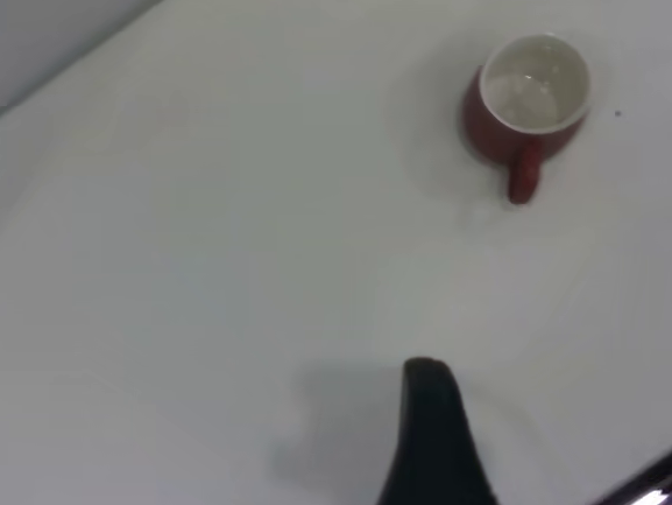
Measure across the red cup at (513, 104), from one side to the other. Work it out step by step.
True size ≈ 8.9 cm
Opposite edges: (474, 77), (567, 141)
Size in the image = sqrt((567 - 474)^2 + (141 - 77)^2) = 113 px
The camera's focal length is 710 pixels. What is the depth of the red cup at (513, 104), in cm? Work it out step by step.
Depth = focal length * true size / size in the image = 710 * 8.9 / 113 = 55.9 cm
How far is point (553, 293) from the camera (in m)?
0.596
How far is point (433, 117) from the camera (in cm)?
63.2
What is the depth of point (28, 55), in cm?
65.2
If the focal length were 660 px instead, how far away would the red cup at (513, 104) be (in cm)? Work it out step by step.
Depth = focal length * true size / size in the image = 660 * 8.9 / 113 = 52.0 cm
